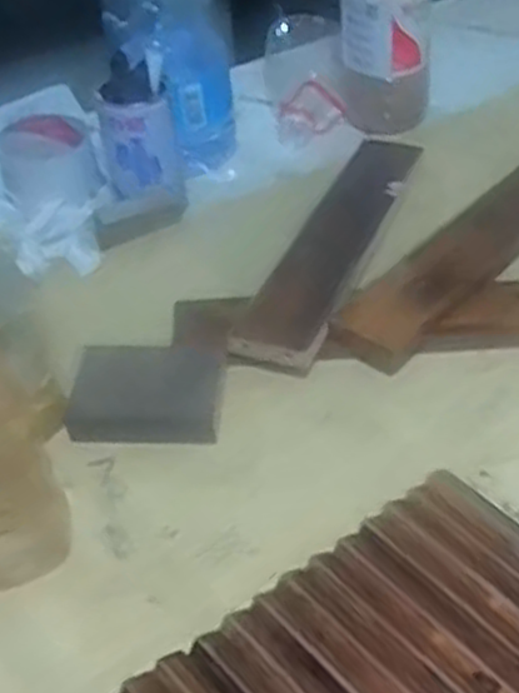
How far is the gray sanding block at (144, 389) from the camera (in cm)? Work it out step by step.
Edge pixels: (70, 393), (221, 395)
Actual span ≈ 10.5 cm
Span in the image = sqrt((221 - 70)^2 + (395 - 393)^2) = 151 px
Focal length ≈ 920 px
Distance = focal length * actual span / span in the image = 920 * 10.5 / 151 = 64.0 cm
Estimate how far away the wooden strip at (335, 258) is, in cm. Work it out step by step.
Edge pixels: (380, 140), (263, 366)
Actual span ≈ 20.5 cm
Span in the image = sqrt((380 - 263)^2 + (366 - 140)^2) = 254 px
Distance = focal length * actual span / span in the image = 920 * 20.5 / 254 = 74.3 cm
